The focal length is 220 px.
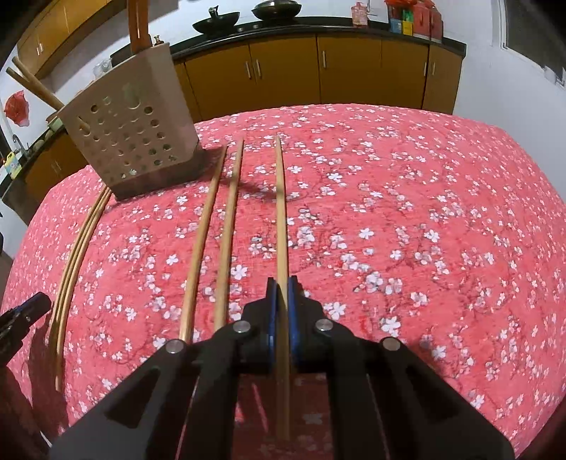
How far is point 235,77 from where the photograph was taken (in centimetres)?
100.3

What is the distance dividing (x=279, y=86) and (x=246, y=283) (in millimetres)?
1298

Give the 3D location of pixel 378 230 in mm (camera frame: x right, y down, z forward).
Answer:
(70, 0, 148)

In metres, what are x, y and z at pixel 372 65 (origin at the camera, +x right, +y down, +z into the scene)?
(0.560, -1.021, 0.971)

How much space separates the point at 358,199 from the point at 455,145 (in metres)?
0.209

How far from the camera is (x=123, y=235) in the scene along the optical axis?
177 millimetres

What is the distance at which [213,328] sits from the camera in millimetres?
118

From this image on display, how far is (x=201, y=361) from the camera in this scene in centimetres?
6.0

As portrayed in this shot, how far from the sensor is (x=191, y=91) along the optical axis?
1.019 metres

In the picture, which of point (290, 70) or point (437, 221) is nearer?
point (437, 221)

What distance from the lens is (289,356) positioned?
0.104 metres

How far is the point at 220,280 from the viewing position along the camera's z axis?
0.136 metres

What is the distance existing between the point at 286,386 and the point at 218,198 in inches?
6.20

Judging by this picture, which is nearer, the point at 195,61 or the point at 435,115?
the point at 435,115

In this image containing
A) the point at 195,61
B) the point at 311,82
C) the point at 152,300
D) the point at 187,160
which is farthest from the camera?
the point at 311,82

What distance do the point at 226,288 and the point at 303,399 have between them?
0.273ft

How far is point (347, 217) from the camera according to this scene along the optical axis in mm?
159
